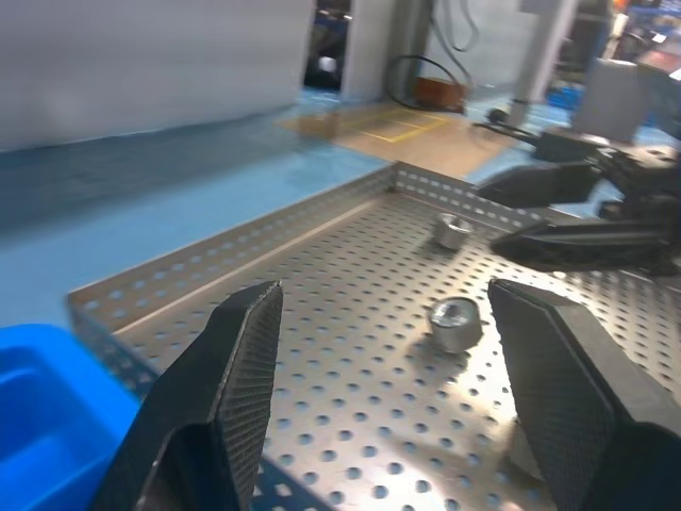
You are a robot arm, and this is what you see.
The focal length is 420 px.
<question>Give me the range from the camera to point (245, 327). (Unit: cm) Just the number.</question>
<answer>7.8</answer>
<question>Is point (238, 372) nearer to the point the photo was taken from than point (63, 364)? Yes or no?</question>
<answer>Yes</answer>
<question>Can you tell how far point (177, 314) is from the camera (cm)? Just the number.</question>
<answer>27.6</answer>
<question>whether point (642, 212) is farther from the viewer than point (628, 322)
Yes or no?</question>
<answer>No</answer>
